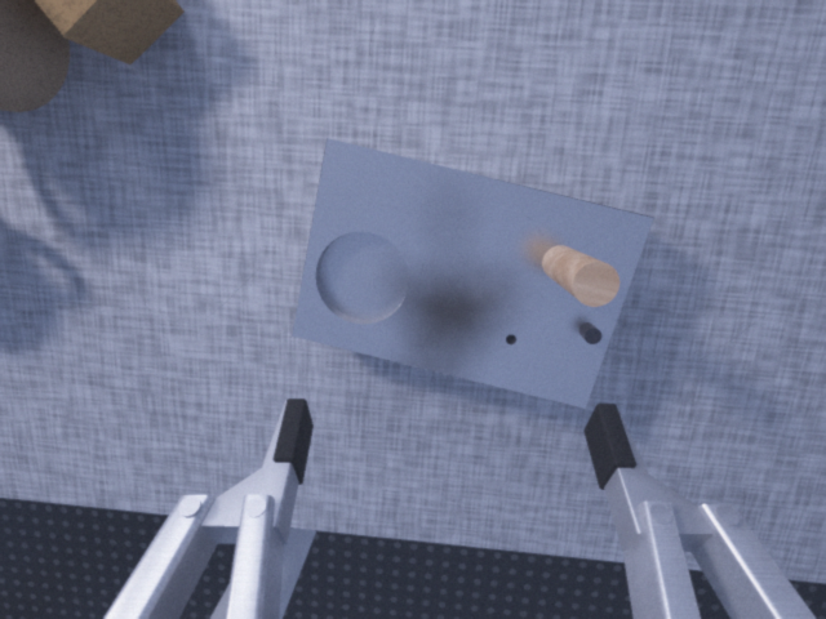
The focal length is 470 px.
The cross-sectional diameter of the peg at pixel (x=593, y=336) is 0.9 centimeters.
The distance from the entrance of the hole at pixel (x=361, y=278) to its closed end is 1.0 centimeters.
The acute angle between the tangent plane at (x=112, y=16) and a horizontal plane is 90 degrees.
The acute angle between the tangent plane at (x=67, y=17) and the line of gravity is 90 degrees.
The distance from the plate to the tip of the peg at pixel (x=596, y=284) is 6.3 centimeters.
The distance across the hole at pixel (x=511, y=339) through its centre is 0.6 centimeters.
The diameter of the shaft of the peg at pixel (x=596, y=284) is 1.9 centimeters.
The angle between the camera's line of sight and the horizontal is 76 degrees.
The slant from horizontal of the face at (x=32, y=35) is 87 degrees.
